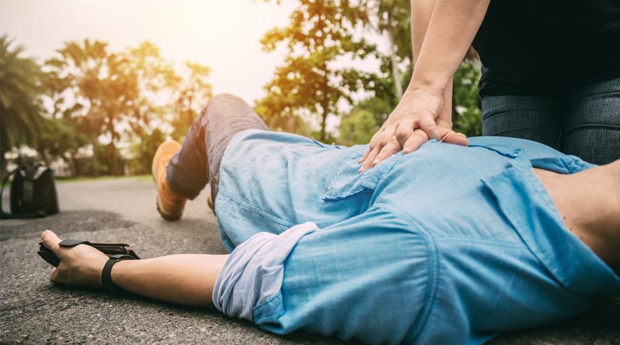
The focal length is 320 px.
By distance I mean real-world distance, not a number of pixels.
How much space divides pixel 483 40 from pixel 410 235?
4.61 feet

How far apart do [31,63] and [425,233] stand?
3089 cm

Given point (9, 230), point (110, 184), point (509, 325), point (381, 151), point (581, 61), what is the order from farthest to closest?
point (110, 184) > point (9, 230) > point (581, 61) > point (381, 151) > point (509, 325)

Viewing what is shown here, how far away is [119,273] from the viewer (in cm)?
119

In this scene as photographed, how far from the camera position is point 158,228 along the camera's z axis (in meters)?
2.76

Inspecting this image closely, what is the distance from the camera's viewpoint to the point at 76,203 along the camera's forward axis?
5.57m

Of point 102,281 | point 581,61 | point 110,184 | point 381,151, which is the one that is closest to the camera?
point 381,151

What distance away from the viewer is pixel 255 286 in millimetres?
858

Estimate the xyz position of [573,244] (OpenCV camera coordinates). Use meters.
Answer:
(0.58, 0.16, 0.71)

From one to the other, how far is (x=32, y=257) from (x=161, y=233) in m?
0.78

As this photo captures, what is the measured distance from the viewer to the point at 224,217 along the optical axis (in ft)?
4.23

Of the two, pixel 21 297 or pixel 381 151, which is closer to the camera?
pixel 381 151

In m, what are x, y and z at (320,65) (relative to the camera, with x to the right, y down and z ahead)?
(0.41, -4.07, 12.30)

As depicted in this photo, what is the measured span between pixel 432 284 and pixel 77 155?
51758 mm

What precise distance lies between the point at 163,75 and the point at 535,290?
104 ft

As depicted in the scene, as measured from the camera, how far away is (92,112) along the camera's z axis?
96.1 feet

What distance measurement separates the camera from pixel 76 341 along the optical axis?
37.4 inches

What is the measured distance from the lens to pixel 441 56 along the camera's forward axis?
45.8 inches

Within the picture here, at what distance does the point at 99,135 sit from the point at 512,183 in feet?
119

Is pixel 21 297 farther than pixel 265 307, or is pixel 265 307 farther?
pixel 21 297

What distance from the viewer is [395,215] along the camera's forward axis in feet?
2.45

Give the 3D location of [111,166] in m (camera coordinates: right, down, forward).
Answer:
(-23.83, -0.69, 38.69)
